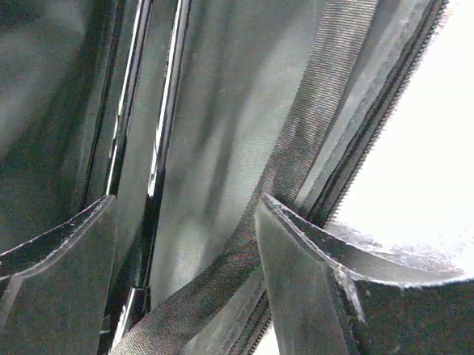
**For the next grasp on the webbing strap located at (302, 153), shift left or shift right?**
Right.

**the depth at the webbing strap located at (302, 153)?**
5.5 inches.

